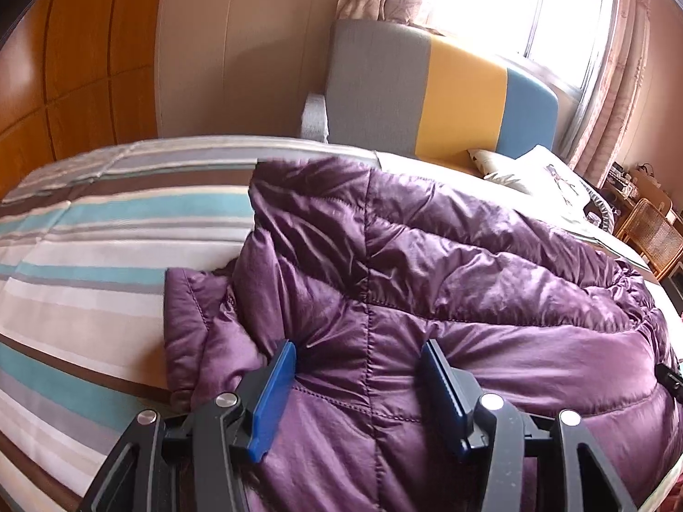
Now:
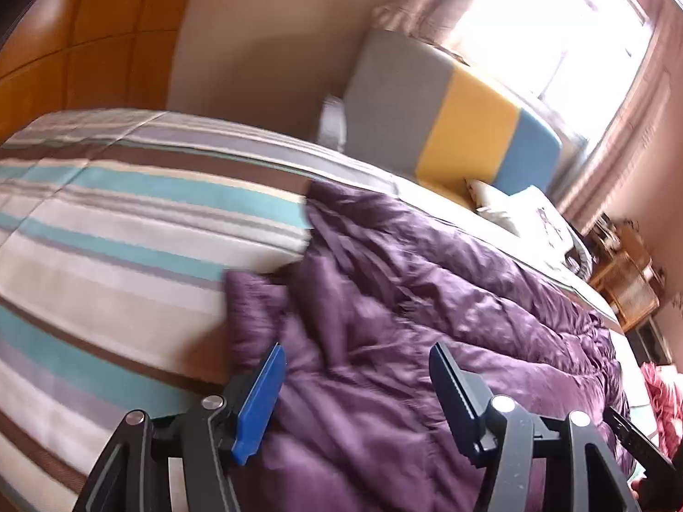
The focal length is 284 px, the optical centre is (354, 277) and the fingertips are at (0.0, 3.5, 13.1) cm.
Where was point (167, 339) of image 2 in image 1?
[129, 350]
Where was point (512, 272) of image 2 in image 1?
[511, 221]
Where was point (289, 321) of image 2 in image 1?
[222, 315]
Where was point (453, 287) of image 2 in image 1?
[426, 249]
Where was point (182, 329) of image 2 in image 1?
[141, 338]
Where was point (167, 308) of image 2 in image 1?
[130, 320]
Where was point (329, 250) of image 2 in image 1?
[272, 231]
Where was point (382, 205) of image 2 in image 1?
[335, 169]
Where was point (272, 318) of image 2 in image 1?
[204, 311]
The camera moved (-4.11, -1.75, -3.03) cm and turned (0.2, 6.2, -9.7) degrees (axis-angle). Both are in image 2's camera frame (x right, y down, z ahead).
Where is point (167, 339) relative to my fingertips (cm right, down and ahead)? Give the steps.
Match in image 1: (129, 350)
Lens distortion: too large to triangulate
Depth by eye ≈ 14.1 cm
Right of the camera ≈ -11.3 cm
Down from the camera ≈ 3.7 cm
Offset = (right, down, depth) - fingertips = (-11.3, 3.7, 14.1) - (0.0, 3.5, 13.1) = (-11.3, 0.2, 1.0) cm
Between the fingers? no
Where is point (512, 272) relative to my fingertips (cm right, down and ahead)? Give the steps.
Match in image 1: (511, 221)
Lens distortion: too large to triangulate
Depth by eye ≈ 22.1 cm
Right of the camera ≈ 13.8 cm
Down from the camera ≈ -0.4 cm
Offset = (right, down, depth) - fingertips = (13.8, -0.4, 22.1) - (0.0, 3.5, 13.1) = (13.8, -3.9, 9.0) cm
Between the fingers? no
